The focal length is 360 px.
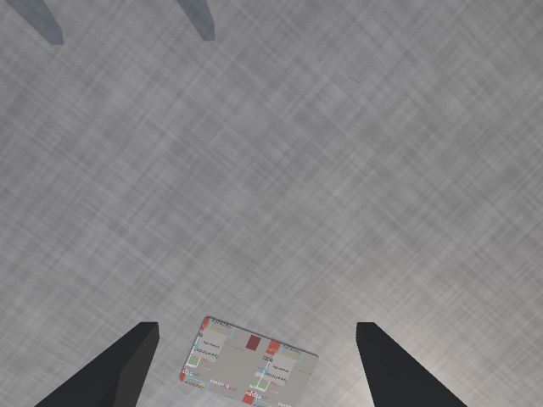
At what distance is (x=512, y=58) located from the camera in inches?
8.47

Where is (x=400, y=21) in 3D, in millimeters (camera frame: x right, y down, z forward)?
(74, -105, 208)

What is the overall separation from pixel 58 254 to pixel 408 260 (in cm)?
22.8

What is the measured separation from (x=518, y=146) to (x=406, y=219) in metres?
0.08

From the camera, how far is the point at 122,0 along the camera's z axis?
200 mm

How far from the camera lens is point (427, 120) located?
8.72 inches

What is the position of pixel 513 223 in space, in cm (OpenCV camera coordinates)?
(16.0, 1.3, 23.9)

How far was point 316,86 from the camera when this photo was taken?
0.703ft

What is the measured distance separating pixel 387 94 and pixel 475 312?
164 mm

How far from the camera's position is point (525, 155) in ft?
0.75

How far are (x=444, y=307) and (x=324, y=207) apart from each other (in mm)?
112

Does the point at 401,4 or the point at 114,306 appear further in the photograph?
the point at 114,306

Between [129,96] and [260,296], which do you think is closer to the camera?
[129,96]

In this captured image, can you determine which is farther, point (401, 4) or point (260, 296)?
point (260, 296)

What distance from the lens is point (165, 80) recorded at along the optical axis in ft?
0.69

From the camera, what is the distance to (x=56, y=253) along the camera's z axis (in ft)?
0.76

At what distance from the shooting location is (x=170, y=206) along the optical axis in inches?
8.94

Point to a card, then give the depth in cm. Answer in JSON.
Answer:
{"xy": [247, 366], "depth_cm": 25.4}
